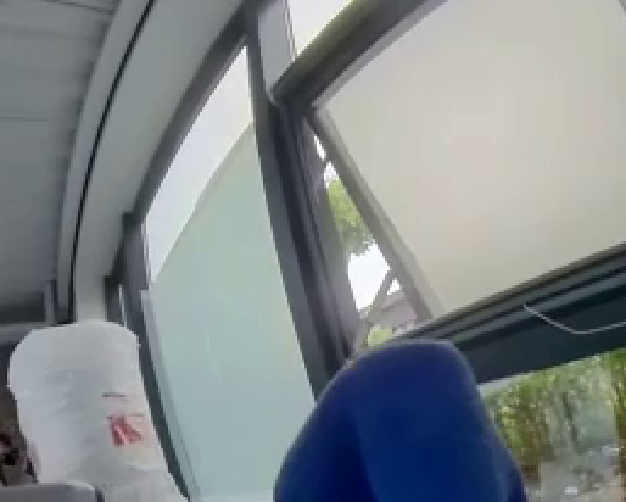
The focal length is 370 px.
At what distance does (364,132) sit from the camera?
1032 mm

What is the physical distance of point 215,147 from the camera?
65.41 inches

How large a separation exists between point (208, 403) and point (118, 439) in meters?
1.04

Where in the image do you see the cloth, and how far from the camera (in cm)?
(405,478), 7.9 cm

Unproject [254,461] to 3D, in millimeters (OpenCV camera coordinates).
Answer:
(-272, 777, 1319)

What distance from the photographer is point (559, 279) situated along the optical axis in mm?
437

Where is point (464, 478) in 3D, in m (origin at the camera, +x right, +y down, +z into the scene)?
(0.034, 0.055, 0.073)

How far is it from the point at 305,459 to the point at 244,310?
126.3 cm

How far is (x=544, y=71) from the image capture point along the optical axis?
67.4 cm

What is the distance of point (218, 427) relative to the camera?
1.57m

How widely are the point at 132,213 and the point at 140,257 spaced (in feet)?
1.00

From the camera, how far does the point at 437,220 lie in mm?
880

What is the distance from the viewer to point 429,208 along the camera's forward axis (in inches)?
35.21

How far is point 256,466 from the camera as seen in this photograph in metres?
1.31

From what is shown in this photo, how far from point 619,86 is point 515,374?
1.983ft

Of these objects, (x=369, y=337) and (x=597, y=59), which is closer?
(x=597, y=59)

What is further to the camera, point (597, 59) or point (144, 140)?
point (144, 140)
